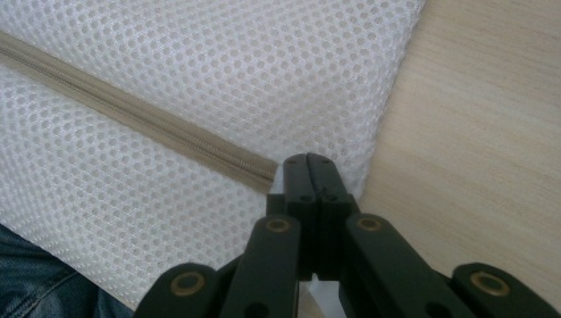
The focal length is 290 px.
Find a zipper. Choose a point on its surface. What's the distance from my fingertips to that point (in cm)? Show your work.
Where the fingertips would meet: at (302, 175), depth ≈ 11.2 cm
Zipper: at (132, 113), depth ≈ 11.0 cm
Forward = object depth - fingertip depth = 11.0 - 11.2 = -0.2 cm
Right of the fingertips ≈ -6.5 cm
Down from the fingertips ≈ -2.4 cm
Distance = √(forward² + right² + down²) = √((-0.2)² + (-6.5)² + (-2.4)²) = 6.9 cm
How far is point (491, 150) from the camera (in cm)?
11.6
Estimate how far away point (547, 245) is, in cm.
11.2
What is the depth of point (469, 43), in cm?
11.5
